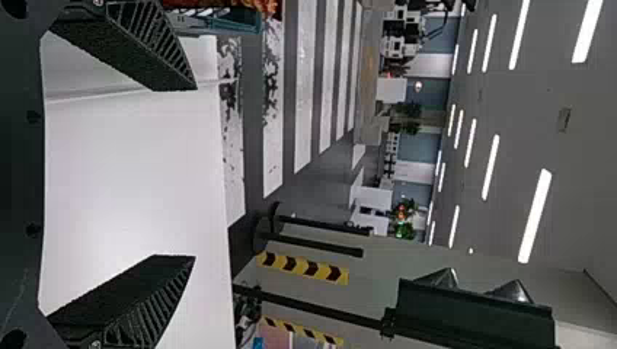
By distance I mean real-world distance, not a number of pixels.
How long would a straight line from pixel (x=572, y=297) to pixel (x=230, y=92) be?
Approx. 286.3 centimetres
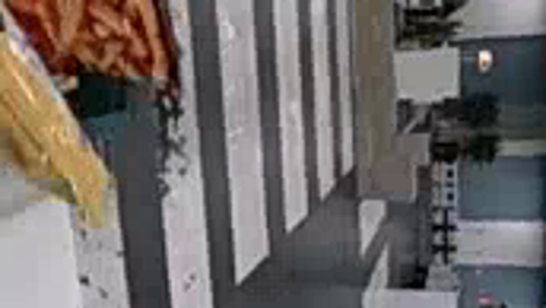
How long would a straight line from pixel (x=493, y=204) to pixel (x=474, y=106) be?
Approx. 212.7 centimetres
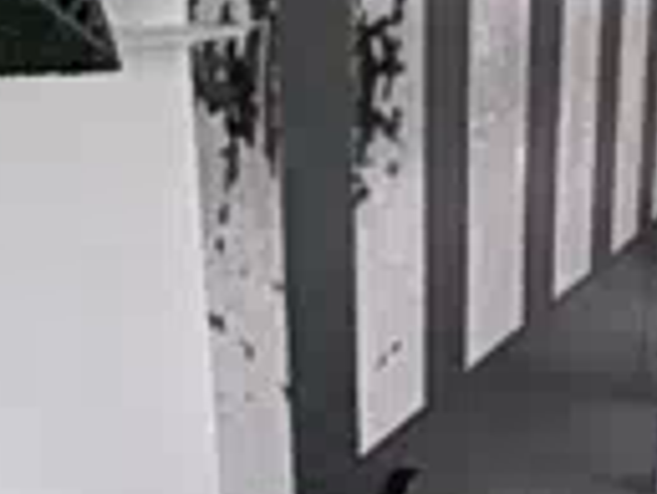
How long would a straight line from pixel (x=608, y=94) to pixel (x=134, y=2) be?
Approx. 429.1 centimetres
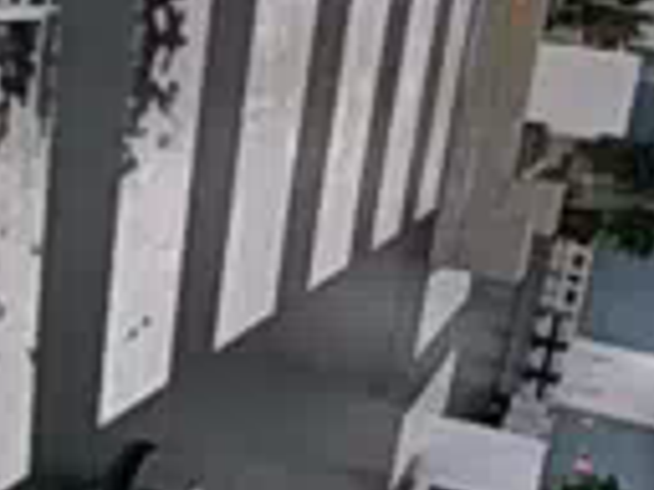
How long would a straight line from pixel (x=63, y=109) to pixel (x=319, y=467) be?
Approx. 319.4 centimetres
